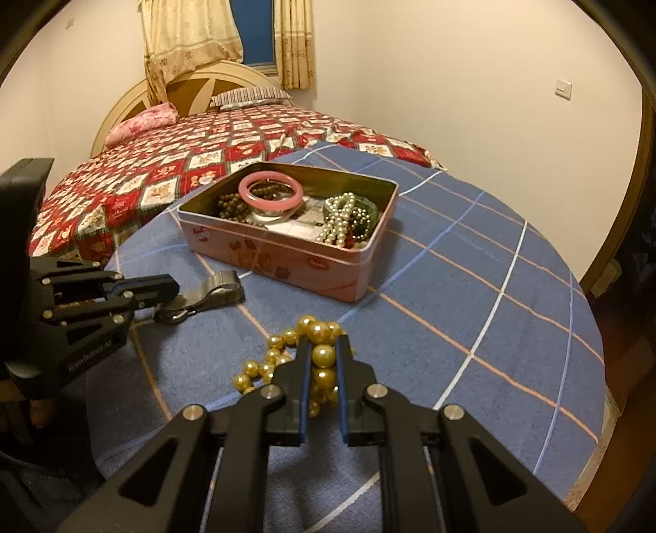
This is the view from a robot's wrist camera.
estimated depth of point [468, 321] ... 7.1 inches
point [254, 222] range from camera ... 11.2 inches
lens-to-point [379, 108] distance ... 68.5 inches
